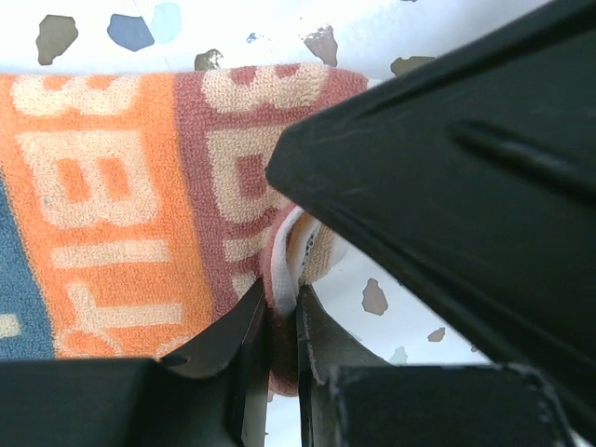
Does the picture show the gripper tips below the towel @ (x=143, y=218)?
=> Yes.
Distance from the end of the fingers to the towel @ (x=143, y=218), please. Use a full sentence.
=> The separation between the fingertips and the towel @ (x=143, y=218) measures 60 millimetres.
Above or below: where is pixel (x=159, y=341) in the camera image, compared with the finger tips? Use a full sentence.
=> Pixel (x=159, y=341) appears below the finger tips in the camera image.
